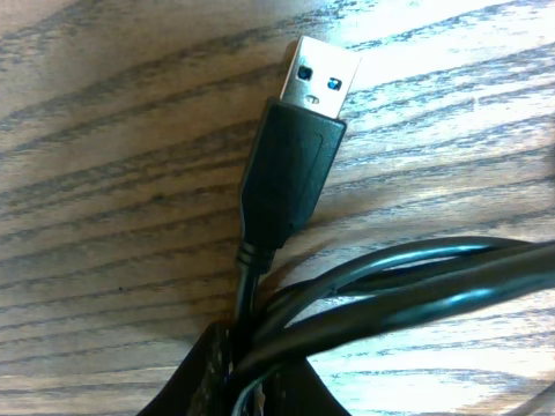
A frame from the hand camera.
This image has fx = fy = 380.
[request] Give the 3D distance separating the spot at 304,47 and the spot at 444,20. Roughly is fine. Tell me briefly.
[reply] They're about 3 cm apart.
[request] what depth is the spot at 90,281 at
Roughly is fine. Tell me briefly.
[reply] That's 9 cm.
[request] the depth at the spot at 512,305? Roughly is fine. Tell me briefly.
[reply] Depth: 10 cm.
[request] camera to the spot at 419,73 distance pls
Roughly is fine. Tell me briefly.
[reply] The depth is 8 cm.
